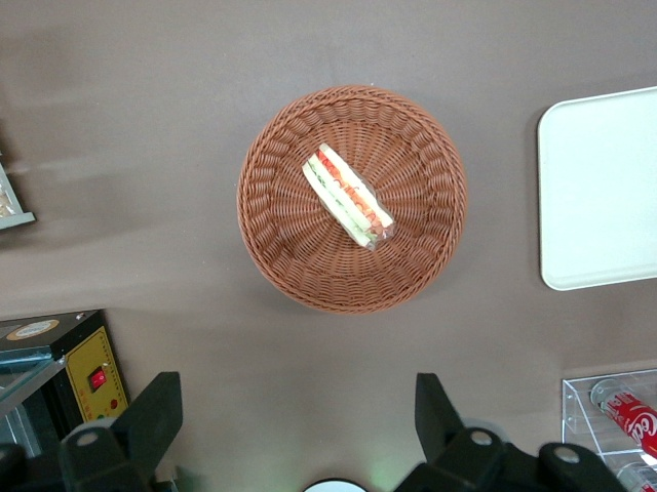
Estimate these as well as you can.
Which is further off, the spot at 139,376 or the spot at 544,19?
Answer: the spot at 139,376
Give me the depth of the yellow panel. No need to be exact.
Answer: approx. 530 mm
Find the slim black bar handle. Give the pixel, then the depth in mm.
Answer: I can't find the slim black bar handle in this picture.
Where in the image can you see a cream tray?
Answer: 601,183
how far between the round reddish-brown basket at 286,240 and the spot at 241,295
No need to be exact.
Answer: approx. 116 mm
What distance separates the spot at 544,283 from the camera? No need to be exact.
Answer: approx. 591 mm
